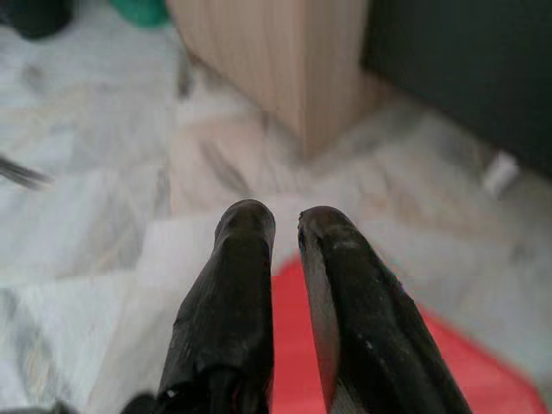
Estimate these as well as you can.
the surface at x=152, y=110 observed depth	105.0 cm
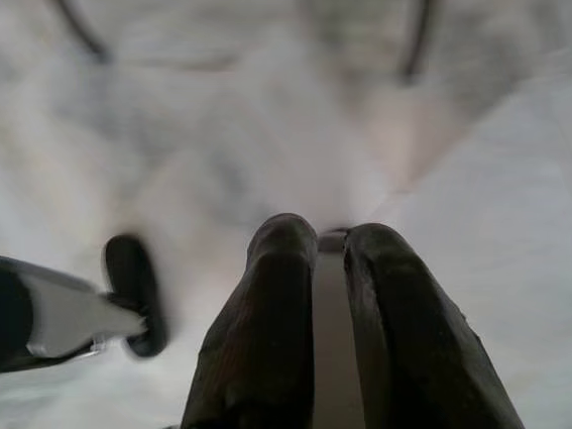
the surface at x=436, y=188 observed depth	59.6 cm
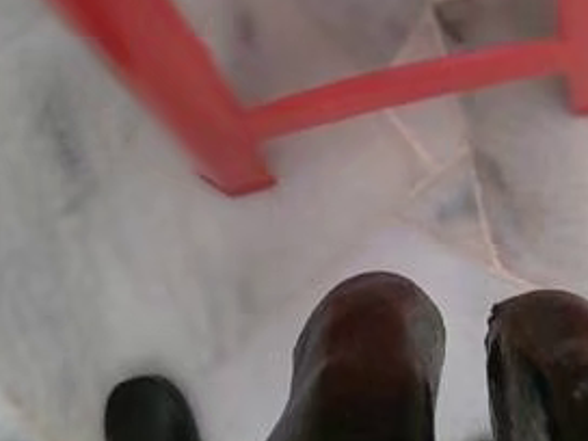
the surface at x=517, y=202 observed depth	59.3 cm
